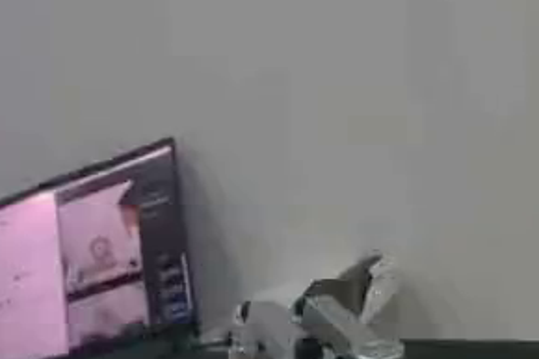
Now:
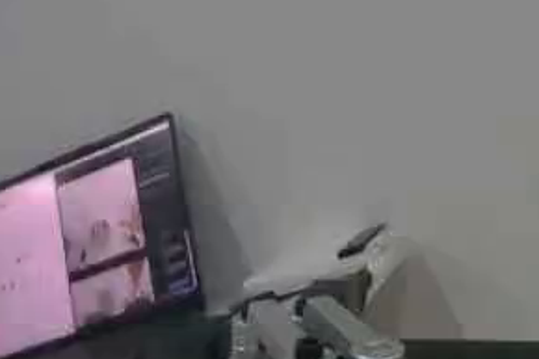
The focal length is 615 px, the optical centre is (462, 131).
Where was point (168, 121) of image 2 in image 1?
[170, 145]
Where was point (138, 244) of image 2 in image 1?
[136, 266]
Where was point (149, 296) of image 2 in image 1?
[144, 319]
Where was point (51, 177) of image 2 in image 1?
[52, 196]
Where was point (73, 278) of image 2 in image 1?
[69, 297]
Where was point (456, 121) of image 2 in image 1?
[454, 156]
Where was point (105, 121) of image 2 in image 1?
[108, 143]
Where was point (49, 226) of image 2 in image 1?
[48, 244]
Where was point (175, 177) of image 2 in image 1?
[175, 201]
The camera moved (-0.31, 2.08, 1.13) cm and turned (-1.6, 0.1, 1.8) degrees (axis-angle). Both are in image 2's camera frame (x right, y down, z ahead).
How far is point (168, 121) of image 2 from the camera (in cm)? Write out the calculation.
In image 1: (170, 145)
Lens distortion: small
With the camera's turn undone = (170, 145) rotated by (1.6, -0.1, -1.8) degrees = (169, 137)
Disparity in y = 137 - 121 = 16 px
Pixels from centre = 137 - 131 = 6 px
Depth = (focal length · move down - pixels from centre · move ahead) / disparity = (615 · 2.08 - 6 · 1.13) / 16 = (1279.2 - 6.78) / 16 = 1272.42 / 16 = 79.5 cm
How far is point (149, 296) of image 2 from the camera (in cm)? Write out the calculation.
In image 1: (144, 319)
Lens distortion: small
With the camera's turn undone = (144, 319) rotated by (1.6, -0.1, -1.8) degrees = (151, 310)
Disparity in y = 310 - 296 = 14 px
Pixels from centre = 310 - 131 = 179 px
Depth = (focal length · move down - pixels from centre · move ahead) / disparity = (615 · 2.08 - 179 · 1.13) / 14 = (1279.2 - 202.27) / 14 = 1076.93 / 14 = 76.9 cm
